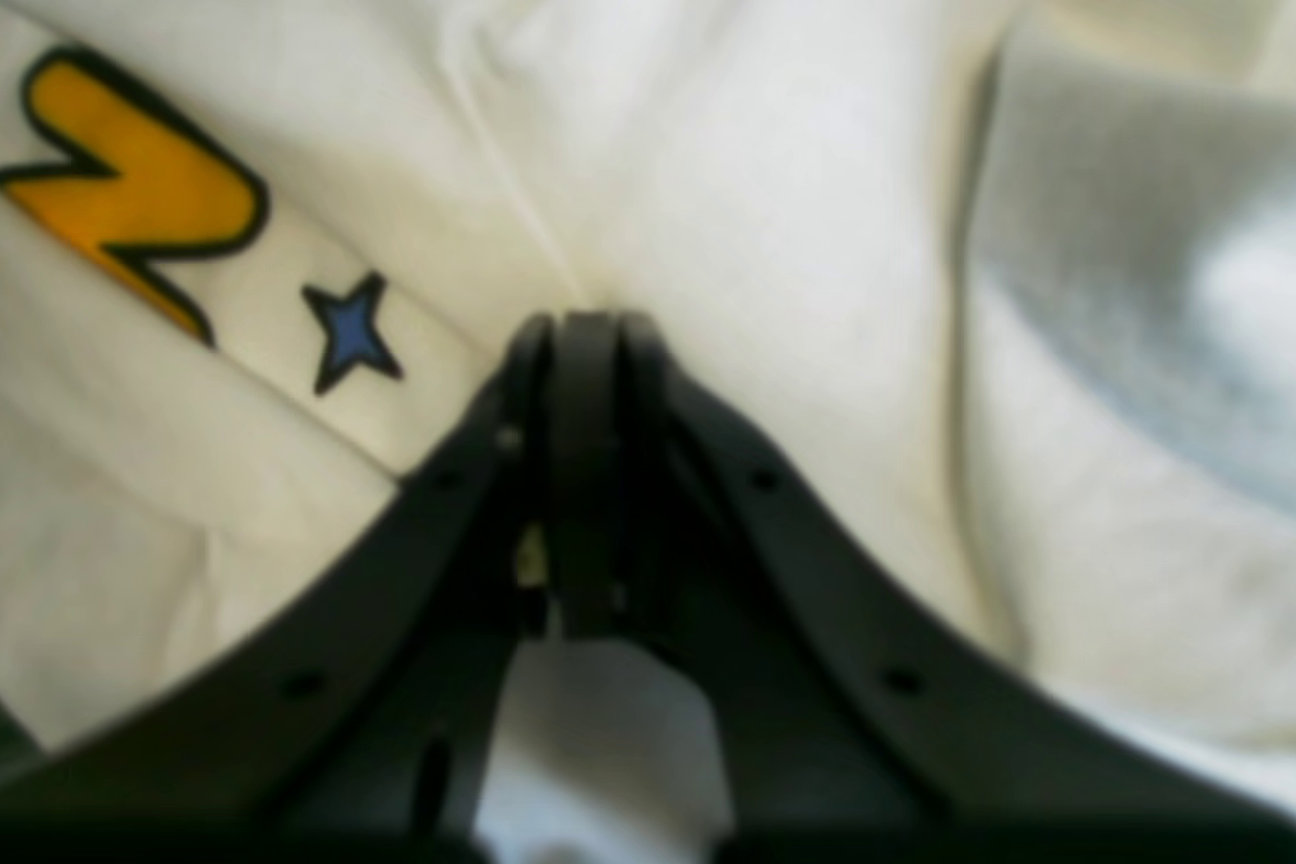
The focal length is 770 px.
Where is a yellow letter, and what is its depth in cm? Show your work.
Position in the image: (136, 205)
Edge pixels: (85, 254), (182, 119)
Span in pixels = √((182 − 85)² + (254 − 119)²) = 166 px
Actual span ≈ 3.5 cm
Depth = focal length × actual span ÷ span in pixels = 770 × 3.5 ÷ 166 = 16.2 cm
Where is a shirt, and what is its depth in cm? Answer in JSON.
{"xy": [760, 187], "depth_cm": 12.7}
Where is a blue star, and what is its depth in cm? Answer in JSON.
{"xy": [348, 327], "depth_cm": 14.5}
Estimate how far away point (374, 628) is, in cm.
6.3
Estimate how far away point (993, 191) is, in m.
0.119
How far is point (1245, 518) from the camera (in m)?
0.111
